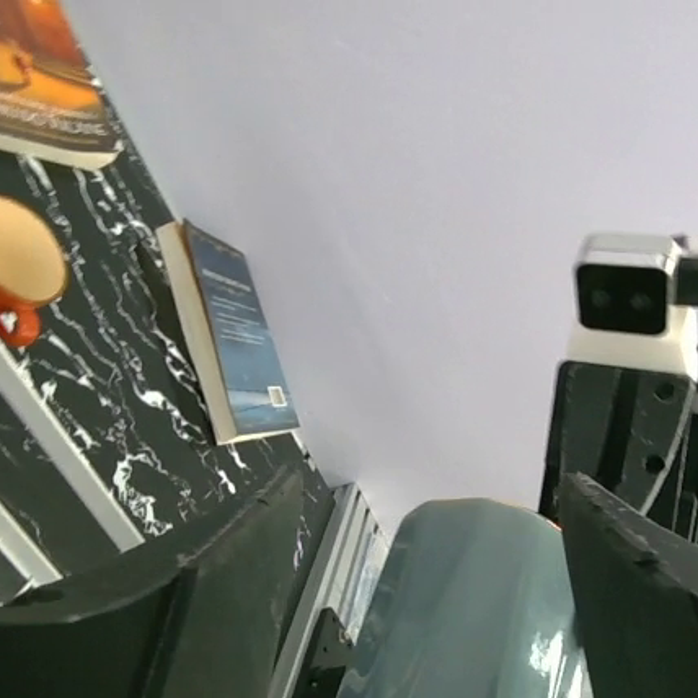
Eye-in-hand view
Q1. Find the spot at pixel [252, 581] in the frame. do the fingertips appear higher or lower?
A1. higher

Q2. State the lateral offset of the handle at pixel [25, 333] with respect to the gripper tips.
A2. 23.2 centimetres left

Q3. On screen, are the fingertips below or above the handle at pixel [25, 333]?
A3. below

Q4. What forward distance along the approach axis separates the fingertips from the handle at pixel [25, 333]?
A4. about 17.3 centimetres

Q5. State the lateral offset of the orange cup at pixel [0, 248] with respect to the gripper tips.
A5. 24.1 centimetres left

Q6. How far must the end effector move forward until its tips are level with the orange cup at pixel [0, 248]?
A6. about 20.4 centimetres

